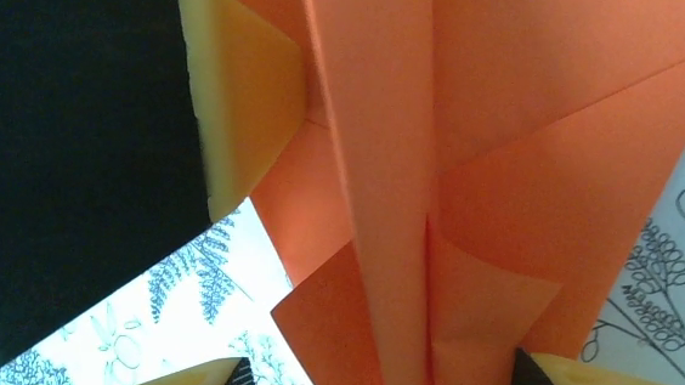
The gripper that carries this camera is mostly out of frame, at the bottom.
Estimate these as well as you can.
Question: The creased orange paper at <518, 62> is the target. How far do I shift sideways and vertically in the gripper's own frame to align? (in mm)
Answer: right: 25mm, up: 57mm

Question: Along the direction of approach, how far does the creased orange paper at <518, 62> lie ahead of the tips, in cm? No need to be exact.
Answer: 2cm

